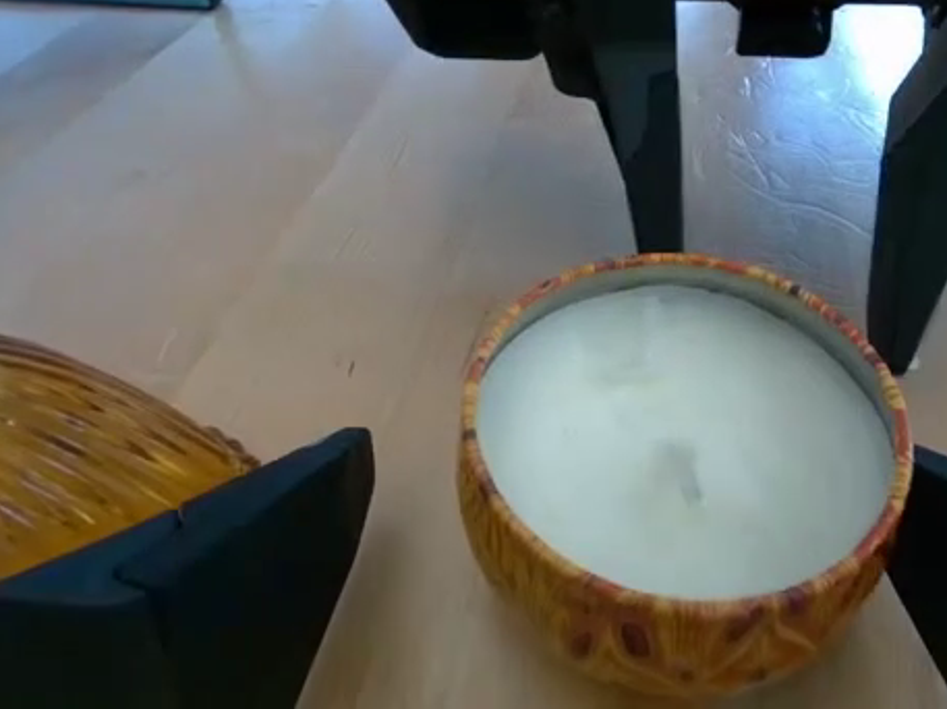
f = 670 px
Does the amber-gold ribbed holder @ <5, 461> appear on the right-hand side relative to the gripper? No.
